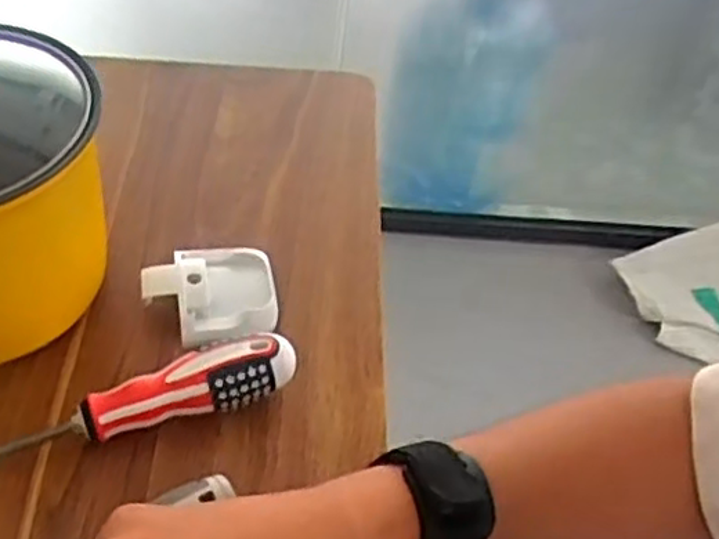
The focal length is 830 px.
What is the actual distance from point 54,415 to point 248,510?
169mm

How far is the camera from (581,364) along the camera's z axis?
150.3 centimetres

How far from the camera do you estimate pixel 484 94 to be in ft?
4.863

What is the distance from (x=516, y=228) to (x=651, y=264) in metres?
0.261

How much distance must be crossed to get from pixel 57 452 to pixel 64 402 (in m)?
0.037

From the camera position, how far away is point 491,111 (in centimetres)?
145.8

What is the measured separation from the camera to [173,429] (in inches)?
16.58

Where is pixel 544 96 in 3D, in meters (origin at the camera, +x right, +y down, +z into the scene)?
(0.292, -0.279, 1.415)

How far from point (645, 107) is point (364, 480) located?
1.288m

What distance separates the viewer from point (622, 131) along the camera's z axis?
1.526 metres

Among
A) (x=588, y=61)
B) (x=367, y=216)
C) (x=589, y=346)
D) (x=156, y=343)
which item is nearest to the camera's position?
(x=156, y=343)

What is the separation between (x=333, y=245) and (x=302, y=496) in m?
0.244

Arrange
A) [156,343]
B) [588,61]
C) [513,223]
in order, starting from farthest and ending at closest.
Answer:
[513,223] → [588,61] → [156,343]

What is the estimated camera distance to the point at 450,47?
148.8 cm

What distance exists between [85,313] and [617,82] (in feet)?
3.770

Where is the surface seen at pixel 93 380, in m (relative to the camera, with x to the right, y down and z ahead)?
(-0.149, 0.062, 0.449)

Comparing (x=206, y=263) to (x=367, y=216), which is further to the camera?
(x=367, y=216)

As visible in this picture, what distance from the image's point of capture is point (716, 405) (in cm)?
38.4

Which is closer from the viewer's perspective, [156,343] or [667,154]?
[156,343]

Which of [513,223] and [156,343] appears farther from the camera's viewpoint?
[513,223]

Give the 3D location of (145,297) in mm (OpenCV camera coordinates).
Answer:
(-126, 17, 479)

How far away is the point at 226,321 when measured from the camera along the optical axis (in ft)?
1.574

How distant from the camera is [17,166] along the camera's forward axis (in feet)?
1.560
